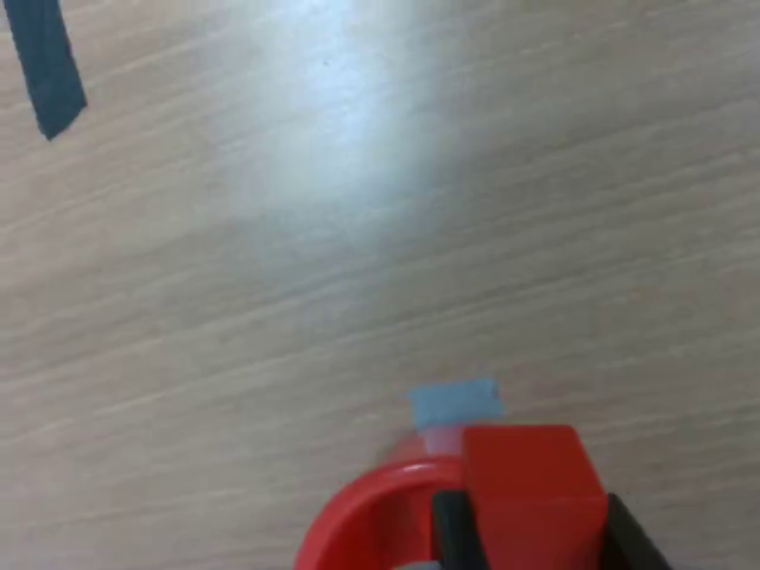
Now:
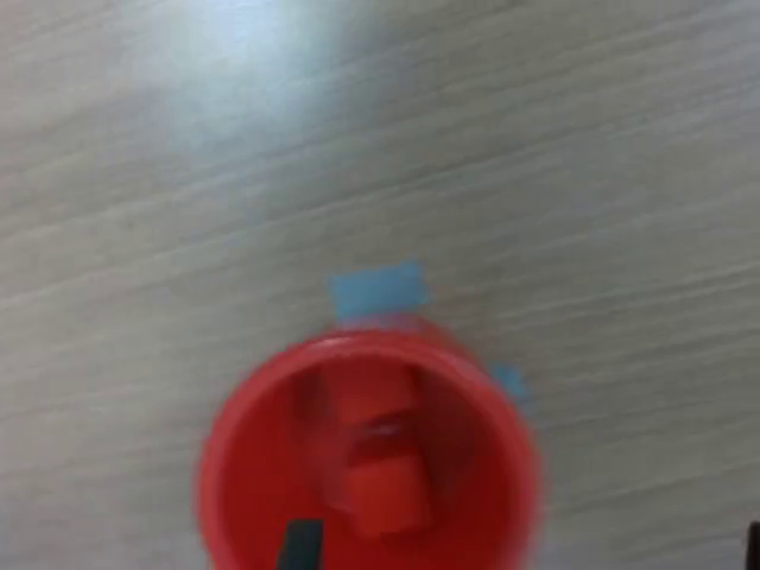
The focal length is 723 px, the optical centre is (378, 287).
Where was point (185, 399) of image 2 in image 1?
[271, 502]
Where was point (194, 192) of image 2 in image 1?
[282, 310]
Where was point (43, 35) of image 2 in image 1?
[152, 171]
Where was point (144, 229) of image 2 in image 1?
[237, 343]
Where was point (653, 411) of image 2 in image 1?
[733, 529]
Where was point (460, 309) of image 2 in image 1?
[534, 422]
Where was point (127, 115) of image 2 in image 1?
[225, 241]
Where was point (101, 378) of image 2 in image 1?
[194, 480]
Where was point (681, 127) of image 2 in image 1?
[751, 251]
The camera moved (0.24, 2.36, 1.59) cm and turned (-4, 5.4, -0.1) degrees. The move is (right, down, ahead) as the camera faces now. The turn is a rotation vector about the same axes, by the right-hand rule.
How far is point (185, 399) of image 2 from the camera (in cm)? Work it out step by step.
Match in image 1: (271, 502)
Lens distortion: small
Without the rotation = (271, 502) rotated by (4, -5.4, 0.1) degrees = (202, 451)
Shift in y = 451 - 399 = 52 px
Pixels from centre = 451 - 287 = 164 px
Depth = (focal length * move down - pixels from centre * move ahead) / shift = (723 * 2.36 - 164 * 1.59) / 52 = (1706.28 - 260.76) / 52 = 1445.52 / 52 = 27.8 cm
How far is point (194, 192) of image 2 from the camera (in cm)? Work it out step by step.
Match in image 1: (282, 310)
Lens distortion: small
Without the rotation = (282, 310) rotated by (4, -5.4, 0.1) degrees = (212, 259)
Shift in y = 259 - 192 = 67 px
Pixels from centre = 259 - 287 = -28 px
Depth = (focal length * move down - pixels from centre * move ahead) / shift = (723 * 2.36 - (-28) * 1.59) / 67 = (1706.28 - (-44.52)) / 67 = 1750.8 / 67 = 26.1 cm
